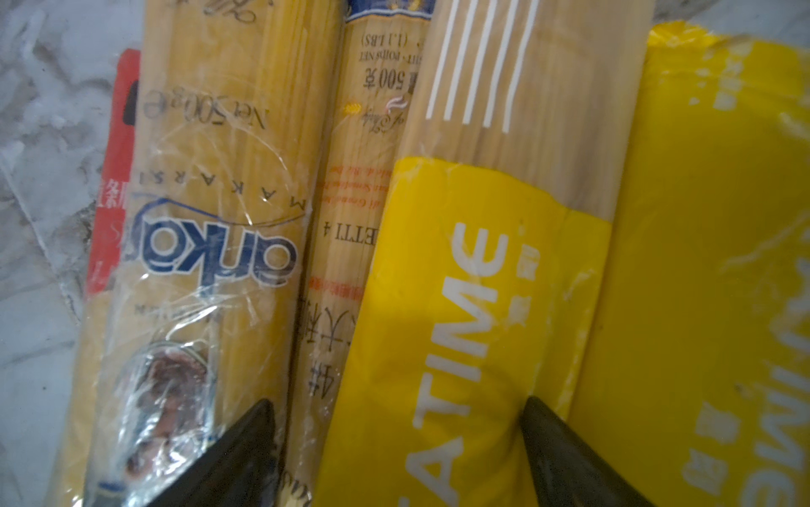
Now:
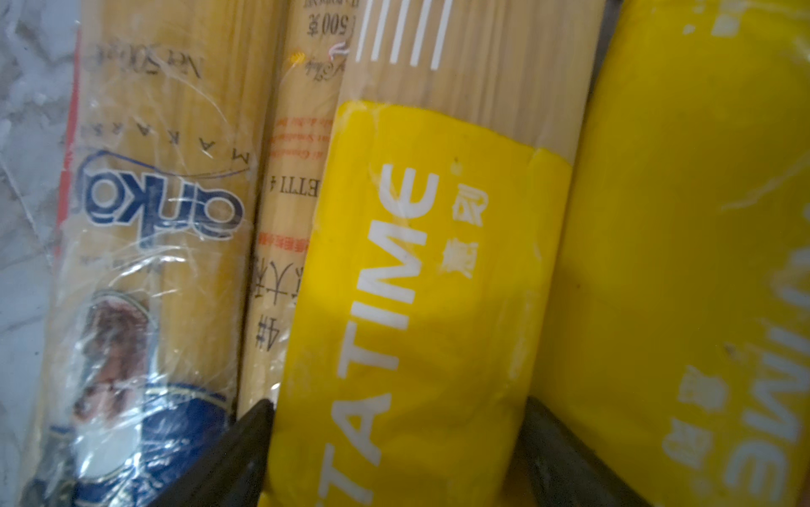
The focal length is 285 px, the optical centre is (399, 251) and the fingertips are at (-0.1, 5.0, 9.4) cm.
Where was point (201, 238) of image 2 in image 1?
[259, 286]
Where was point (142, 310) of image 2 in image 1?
[201, 360]
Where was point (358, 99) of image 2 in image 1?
[430, 157]
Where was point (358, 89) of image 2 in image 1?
[429, 147]
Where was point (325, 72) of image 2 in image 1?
[382, 124]
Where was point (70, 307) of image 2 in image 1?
[123, 357]
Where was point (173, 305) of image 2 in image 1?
[231, 354]
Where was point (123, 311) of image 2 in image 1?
[181, 362]
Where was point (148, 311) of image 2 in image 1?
[206, 362]
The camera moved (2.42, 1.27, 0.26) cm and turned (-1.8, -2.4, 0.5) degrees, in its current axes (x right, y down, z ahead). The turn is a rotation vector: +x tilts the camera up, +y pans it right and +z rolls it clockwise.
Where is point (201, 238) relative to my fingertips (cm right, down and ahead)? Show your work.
Same point in image 1: (259, 286)
Lens distortion: small
Corrected for the turn = (259, 286) rotated by (1.8, 2.4, -0.5) degrees = (274, 277)
Disparity in x = 274 - 201 = 73 px
Pixels from centre = 274 - 399 = -125 px
Depth = (focal length * move right - pixels from centre * move ahead) / disparity = (285 * 2.42 - (-125) * 0.26) / 73 = (689.7 - (-32.5)) / 73 = 722.2 / 73 = 9.9 cm
Right of the camera = (x - centre x) * depth / focal length = (201 - 399) * 9.9 / 285 = -6.9 cm
Down from the camera = (y - centre y) * depth / focal length = (238 - 251) * 9.9 / 285 = -0.5 cm
Offset = (right, down, depth) - fingertips = (-6.9, -0.5, 9.9) - (-0.1, 5.0, 9.4) = (-6.8, -5.5, 0.5) cm
Between the fingers? no
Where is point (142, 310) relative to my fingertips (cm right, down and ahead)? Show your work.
Same point in image 1: (201, 360)
Lens distortion: small
Corrected for the turn = (201, 360) rotated by (1.8, 2.4, -0.5) degrees = (221, 349)
Disparity in x = 221 - 142 = 79 px
Pixels from centre = 221 - 399 = -178 px
Depth = (focal length * move right - pixels from centre * move ahead) / disparity = (285 * 2.42 - (-178) * 0.26) / 79 = (689.7 - (-46.28)) / 79 = 735.98 / 79 = 9.3 cm
Right of the camera = (x - centre x) * depth / focal length = (142 - 399) * 9.3 / 285 = -8.4 cm
Down from the camera = (y - centre y) * depth / focal length = (310 - 251) * 9.3 / 285 = 1.9 cm
Offset = (right, down, depth) - fingertips = (-8.4, 1.9, 9.3) - (-0.1, 5.0, 9.4) = (-8.3, -3.1, -0.1) cm
Between the fingers? no
